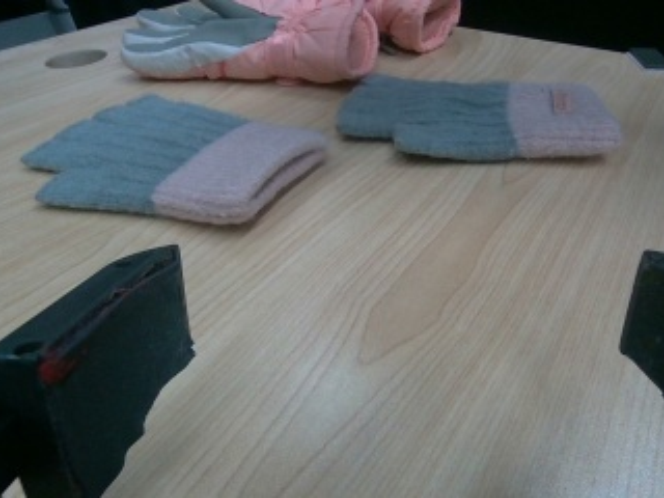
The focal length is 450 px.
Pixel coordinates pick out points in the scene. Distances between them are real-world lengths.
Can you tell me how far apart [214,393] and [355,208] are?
10.7cm

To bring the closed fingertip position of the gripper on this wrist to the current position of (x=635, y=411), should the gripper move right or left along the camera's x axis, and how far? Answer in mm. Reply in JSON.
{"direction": "right", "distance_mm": 74}

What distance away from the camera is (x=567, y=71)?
33.6cm

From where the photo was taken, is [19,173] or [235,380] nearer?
[235,380]

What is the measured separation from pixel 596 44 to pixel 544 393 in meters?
0.415

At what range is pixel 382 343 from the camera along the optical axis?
0.155 m

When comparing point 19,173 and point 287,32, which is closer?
point 19,173

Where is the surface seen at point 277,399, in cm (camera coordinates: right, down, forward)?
(-1.7, 4.7, 14.1)

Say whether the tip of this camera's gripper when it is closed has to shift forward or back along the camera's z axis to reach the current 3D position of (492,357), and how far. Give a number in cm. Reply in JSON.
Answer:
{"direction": "forward", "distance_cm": 3.4}

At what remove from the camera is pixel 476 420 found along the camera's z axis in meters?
0.131

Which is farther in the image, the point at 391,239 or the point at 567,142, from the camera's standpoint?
the point at 567,142

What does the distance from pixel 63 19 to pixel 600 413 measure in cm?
173.4

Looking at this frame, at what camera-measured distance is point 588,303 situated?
161mm

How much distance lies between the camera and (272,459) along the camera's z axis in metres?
0.127

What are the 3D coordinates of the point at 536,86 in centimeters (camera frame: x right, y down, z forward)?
(12.8, -10.2, 27.3)

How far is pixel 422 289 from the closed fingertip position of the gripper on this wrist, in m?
0.063

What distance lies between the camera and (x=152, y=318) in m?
0.081

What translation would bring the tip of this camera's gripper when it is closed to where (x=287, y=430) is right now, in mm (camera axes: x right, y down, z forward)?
(-31, 46, 21)

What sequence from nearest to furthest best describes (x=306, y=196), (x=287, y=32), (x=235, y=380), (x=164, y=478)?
(x=164, y=478) → (x=235, y=380) → (x=306, y=196) → (x=287, y=32)

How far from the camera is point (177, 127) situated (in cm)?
27.0

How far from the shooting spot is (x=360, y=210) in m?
0.214

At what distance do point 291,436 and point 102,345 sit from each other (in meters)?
0.079

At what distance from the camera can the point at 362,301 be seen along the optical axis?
0.170 m

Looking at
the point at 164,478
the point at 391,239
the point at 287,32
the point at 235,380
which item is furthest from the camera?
the point at 287,32

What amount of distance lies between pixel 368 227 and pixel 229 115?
5.07 inches

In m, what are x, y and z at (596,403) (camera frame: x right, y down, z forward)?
(0.081, 0.047, 0.131)

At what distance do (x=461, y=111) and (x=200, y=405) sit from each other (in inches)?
8.24
